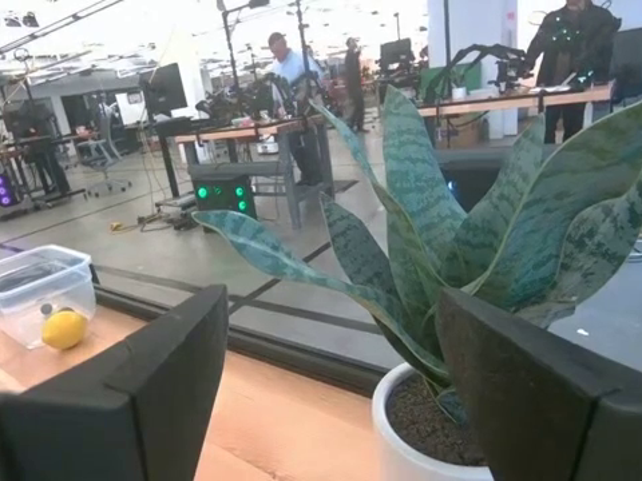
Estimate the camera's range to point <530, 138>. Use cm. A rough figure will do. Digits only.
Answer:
20
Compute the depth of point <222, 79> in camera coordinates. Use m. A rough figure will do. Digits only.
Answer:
3.92
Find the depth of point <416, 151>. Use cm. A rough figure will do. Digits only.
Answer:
25
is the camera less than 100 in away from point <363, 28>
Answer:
no
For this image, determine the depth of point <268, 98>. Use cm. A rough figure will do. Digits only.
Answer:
358
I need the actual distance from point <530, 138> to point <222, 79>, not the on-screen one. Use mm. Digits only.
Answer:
4110
